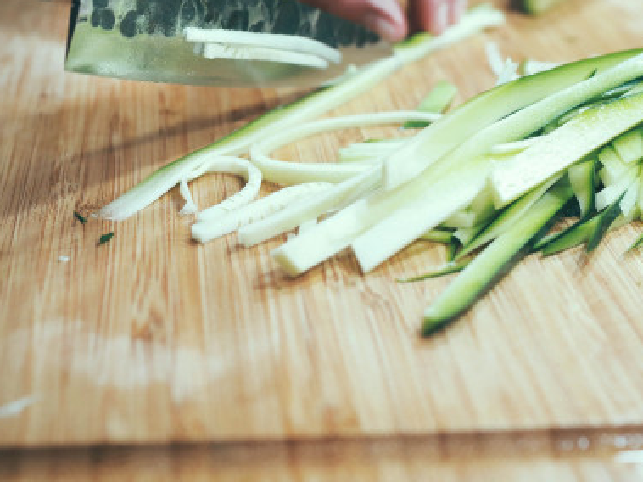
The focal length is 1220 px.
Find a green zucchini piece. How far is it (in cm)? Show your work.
Position in the image: (299, 111)
Edge pixels: (99, 212), (499, 12)
Apparent size = sqrt((499 - 99)^2 + (212 - 12)^2) = 447 px
Actual size: about 16.4 cm
Distance from the camera = focal length * actual size / apparent size = 1220 * 16.4 / 447 = 44.8 cm
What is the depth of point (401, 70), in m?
0.488
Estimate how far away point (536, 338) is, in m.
0.341
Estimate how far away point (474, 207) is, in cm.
38.7
